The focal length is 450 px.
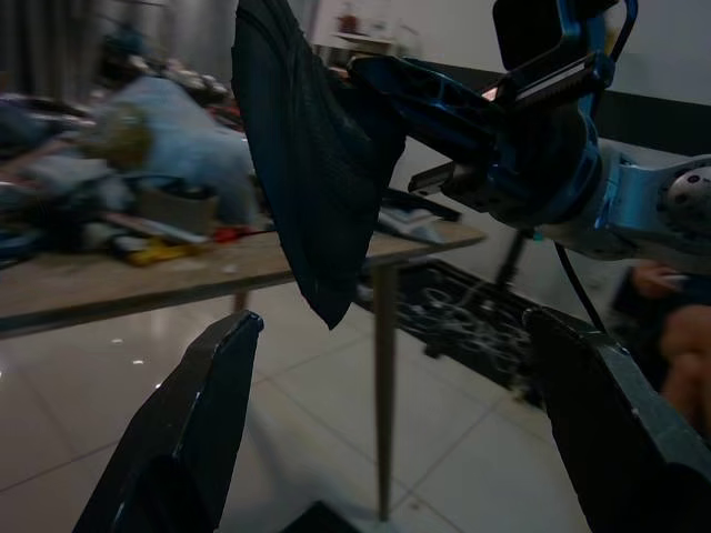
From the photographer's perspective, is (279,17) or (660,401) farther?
(279,17)

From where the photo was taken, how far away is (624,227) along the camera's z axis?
26.0 centimetres

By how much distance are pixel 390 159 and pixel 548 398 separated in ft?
0.410

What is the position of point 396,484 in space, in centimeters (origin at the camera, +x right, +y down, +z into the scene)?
(8.9, 54.6, 112.4)

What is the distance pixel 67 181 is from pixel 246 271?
0.176m

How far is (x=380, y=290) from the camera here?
2.836ft

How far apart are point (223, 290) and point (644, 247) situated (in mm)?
340

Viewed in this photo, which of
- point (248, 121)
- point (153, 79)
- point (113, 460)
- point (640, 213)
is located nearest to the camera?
point (113, 460)

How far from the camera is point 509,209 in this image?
0.244 meters

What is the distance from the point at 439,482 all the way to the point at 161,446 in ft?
4.102

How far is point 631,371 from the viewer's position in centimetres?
7.6

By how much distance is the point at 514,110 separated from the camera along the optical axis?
8.40 inches

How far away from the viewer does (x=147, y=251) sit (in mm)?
419

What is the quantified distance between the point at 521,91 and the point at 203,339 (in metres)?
0.194

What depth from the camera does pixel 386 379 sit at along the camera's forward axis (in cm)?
89.8

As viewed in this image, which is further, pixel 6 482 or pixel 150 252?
pixel 6 482

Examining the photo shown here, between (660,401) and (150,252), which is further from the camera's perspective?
(150,252)

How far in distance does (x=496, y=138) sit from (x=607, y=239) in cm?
11.4

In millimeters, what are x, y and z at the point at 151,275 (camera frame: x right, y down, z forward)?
(-185, 9, 399)

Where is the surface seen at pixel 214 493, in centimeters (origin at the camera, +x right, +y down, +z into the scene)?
(-2.4, 3.7, 7.3)

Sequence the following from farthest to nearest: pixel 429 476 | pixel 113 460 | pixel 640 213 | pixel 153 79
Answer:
pixel 429 476
pixel 153 79
pixel 640 213
pixel 113 460

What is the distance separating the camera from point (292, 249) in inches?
7.10

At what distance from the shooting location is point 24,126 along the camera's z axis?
23.23 inches
